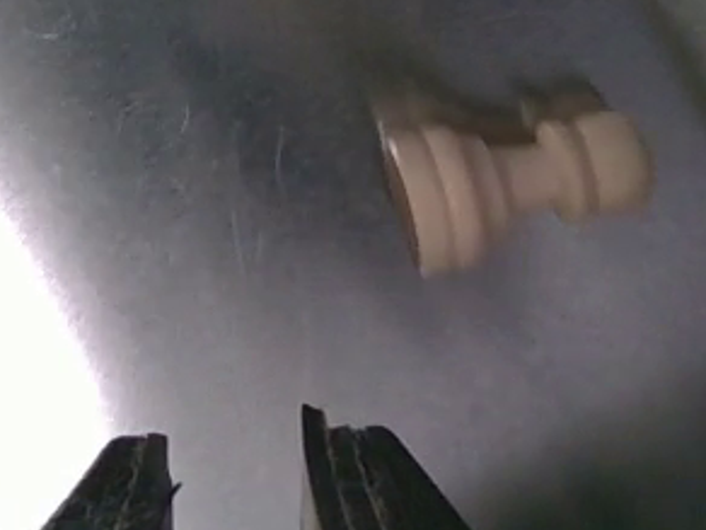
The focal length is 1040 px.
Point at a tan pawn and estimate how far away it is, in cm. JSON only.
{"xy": [470, 182], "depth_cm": 12.3}
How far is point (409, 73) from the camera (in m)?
0.12
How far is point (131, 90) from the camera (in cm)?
12.5
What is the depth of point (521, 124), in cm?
12.4
